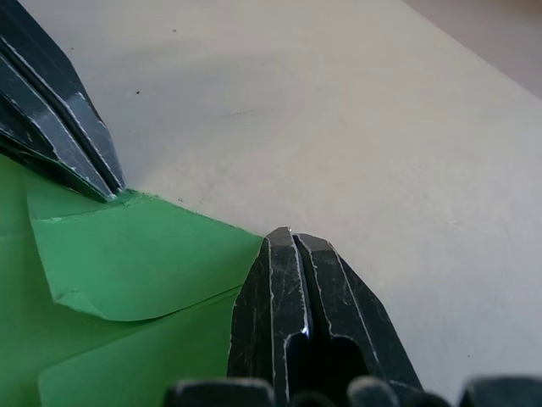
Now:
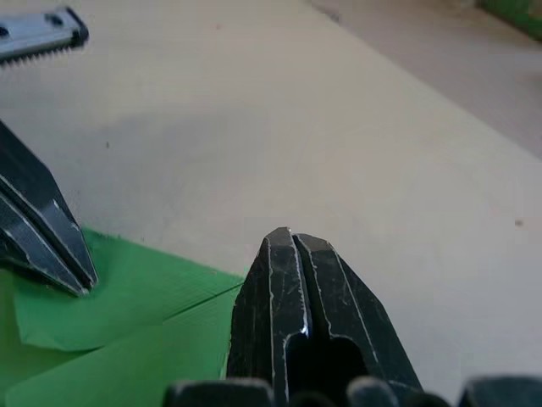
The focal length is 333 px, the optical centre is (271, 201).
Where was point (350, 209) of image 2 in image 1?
[404, 191]
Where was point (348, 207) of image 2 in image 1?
[402, 188]
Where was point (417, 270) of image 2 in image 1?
[482, 263]
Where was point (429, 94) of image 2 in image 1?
[479, 74]
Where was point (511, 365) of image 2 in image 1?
out of view
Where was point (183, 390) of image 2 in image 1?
on the gripper
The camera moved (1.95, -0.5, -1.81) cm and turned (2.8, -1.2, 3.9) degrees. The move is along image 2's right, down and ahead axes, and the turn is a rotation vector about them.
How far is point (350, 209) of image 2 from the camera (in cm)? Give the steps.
In image 1: (404, 191)
Lens distortion: small
Corrected for the turn = (404, 191) rotated by (-2.8, 1.2, -3.9) degrees = (412, 198)
Parallax in x = 412 − 350 = 62 px
Pixels from centre = 412 − 271 = 141 px
Depth = (focal length × move right − pixels from centre × move ahead) ÷ parallax = (333 × 1.95 − 141 × (-1.81)) ÷ 62 = (649.35 − (-255.21)) ÷ 62 = 904.56 ÷ 62 = 14.6 cm
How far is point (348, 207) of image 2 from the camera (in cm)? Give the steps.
In image 1: (402, 188)
Lens distortion: small
Corrected for the turn = (402, 188) rotated by (-2.8, 1.2, -3.9) degrees = (409, 195)
Parallax in x = 409 − 348 = 61 px
Pixels from centre = 409 − 271 = 138 px
Depth = (focal length × move right − pixels from centre × move ahead) ÷ parallax = (333 × 1.95 − 138 × (-1.81)) ÷ 61 = (649.35 − (-249.78)) ÷ 61 = 899.13 ÷ 61 = 14.7 cm
